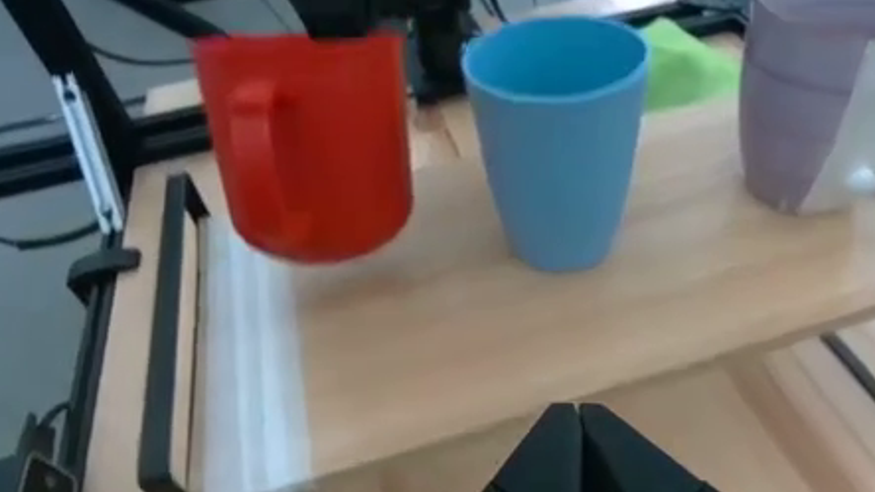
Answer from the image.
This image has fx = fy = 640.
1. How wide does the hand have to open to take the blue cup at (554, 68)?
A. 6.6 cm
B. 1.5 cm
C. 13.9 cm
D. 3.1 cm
A
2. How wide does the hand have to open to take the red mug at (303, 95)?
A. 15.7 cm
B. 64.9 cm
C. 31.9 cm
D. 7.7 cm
D
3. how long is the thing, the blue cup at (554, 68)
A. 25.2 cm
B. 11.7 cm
B
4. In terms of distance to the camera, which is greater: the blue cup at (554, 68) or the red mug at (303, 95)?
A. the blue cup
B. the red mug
A
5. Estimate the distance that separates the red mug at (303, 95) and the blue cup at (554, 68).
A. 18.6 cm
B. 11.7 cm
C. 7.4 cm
B
